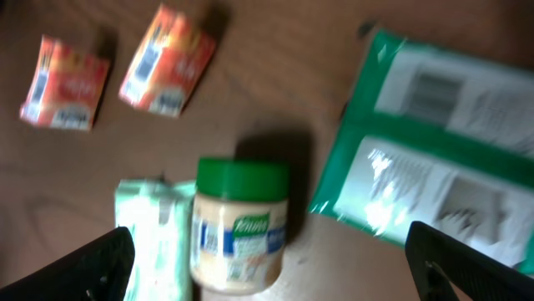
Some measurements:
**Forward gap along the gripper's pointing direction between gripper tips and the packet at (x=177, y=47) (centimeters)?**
14.3 centimeters.

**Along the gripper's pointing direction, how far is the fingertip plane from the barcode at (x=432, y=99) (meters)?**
0.107 meters.

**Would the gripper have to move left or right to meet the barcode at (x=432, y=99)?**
Right.

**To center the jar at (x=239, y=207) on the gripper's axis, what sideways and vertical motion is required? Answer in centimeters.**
1.5 centimeters left, 3.1 centimeters down.

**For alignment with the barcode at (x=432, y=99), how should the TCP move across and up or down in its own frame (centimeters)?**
11.2 centimeters right, 2.6 centimeters up.

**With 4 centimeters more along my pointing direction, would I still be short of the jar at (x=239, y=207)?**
Yes.

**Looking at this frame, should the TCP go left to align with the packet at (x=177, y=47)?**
Yes.

